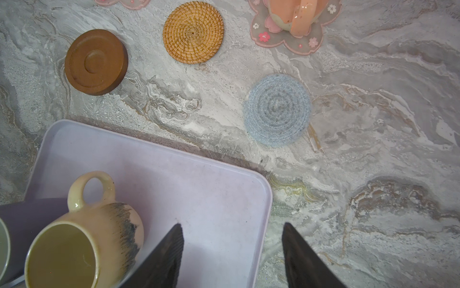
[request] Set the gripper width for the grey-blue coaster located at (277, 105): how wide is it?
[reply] 9.9 cm
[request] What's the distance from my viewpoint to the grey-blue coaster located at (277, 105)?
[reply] 25.4 cm
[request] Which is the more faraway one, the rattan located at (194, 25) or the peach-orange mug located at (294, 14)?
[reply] The rattan
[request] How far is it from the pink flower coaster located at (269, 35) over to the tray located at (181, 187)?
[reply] 27.4 cm
